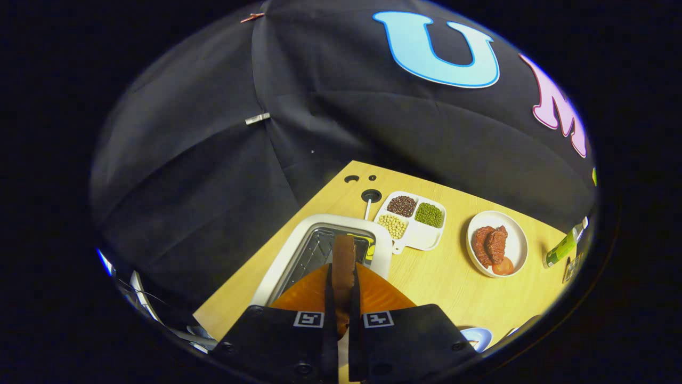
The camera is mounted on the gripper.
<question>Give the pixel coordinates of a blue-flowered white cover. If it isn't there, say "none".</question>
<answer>none</answer>
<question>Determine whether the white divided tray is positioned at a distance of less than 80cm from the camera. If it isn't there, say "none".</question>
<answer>yep</answer>
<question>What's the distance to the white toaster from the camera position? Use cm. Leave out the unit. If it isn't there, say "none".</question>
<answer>20.9</answer>
